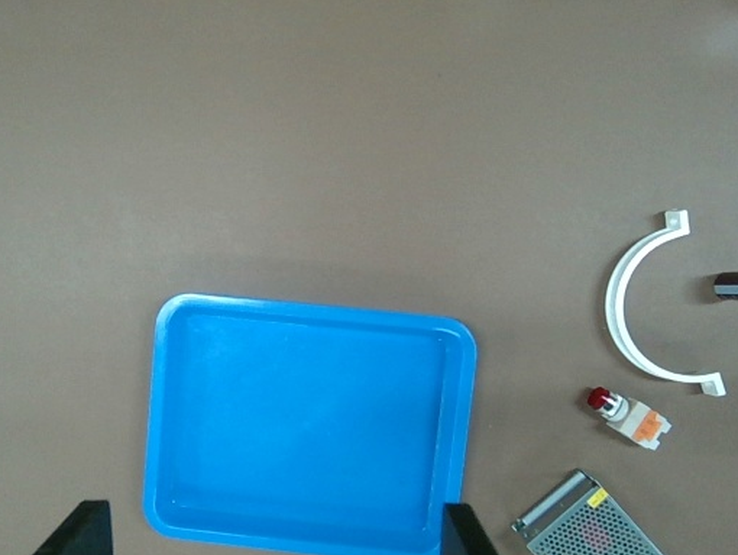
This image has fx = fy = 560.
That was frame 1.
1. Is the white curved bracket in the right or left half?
right
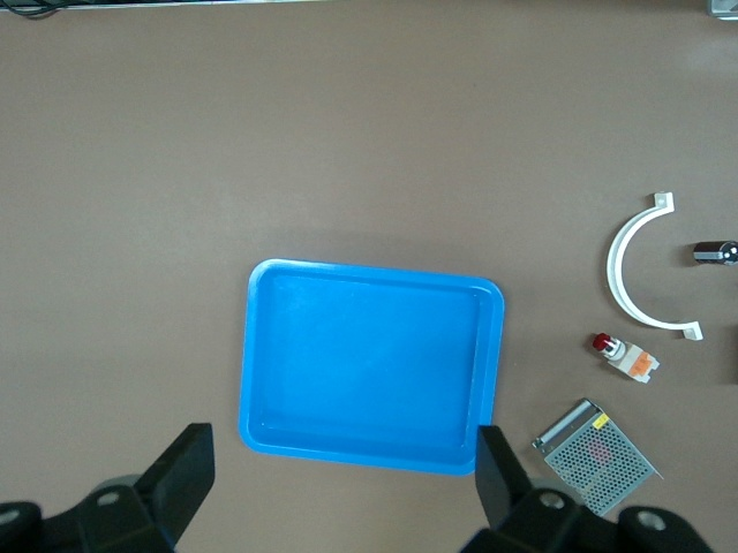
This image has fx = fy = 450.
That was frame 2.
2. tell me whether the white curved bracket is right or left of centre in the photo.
right
